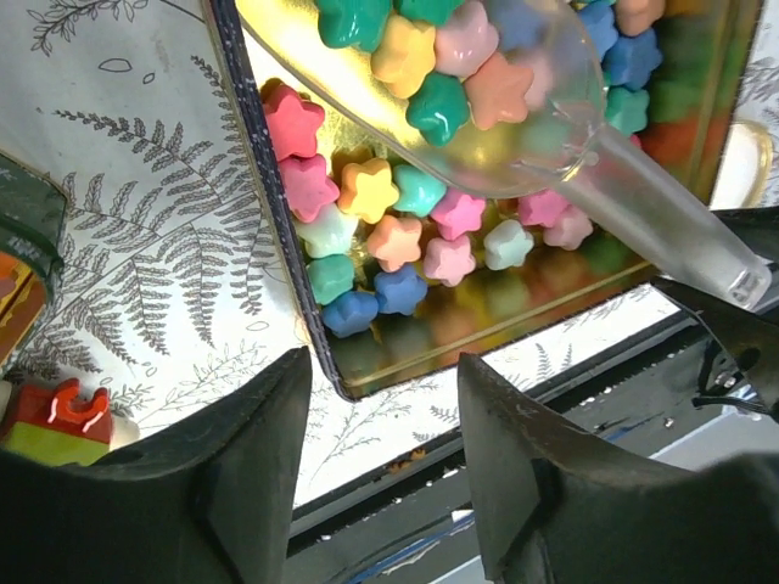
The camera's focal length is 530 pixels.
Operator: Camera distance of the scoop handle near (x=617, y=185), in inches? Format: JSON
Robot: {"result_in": 6.4}
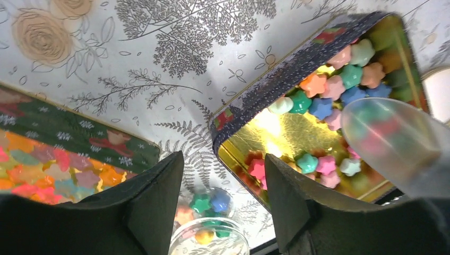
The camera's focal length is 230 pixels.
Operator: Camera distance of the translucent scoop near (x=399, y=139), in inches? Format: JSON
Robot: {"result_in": 6.4}
